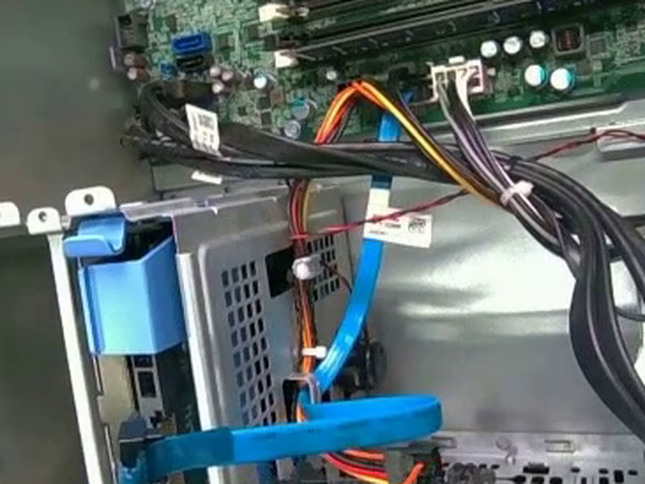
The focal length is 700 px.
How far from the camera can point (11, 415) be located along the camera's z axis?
244 millimetres

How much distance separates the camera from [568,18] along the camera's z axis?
10.60 inches

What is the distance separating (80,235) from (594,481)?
0.723 feet

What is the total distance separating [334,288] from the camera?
0.949 feet

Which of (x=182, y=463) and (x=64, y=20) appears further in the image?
(x=64, y=20)

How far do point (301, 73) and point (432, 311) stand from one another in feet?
0.403

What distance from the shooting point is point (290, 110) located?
0.314 meters

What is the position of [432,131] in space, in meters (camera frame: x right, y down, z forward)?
(0.041, -0.042, 0.269)

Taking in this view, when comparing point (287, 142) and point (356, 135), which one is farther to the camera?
point (356, 135)

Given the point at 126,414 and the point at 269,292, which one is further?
the point at 269,292

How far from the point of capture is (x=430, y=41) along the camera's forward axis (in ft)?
0.932

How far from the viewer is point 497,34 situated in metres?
0.276

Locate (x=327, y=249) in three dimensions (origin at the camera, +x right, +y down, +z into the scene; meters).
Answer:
(0.002, 0.003, 0.293)

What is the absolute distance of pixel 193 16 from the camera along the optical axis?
1.072 ft

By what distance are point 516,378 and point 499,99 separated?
12.3 centimetres

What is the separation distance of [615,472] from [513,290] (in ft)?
0.273

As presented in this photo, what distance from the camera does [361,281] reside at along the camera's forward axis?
26.2cm
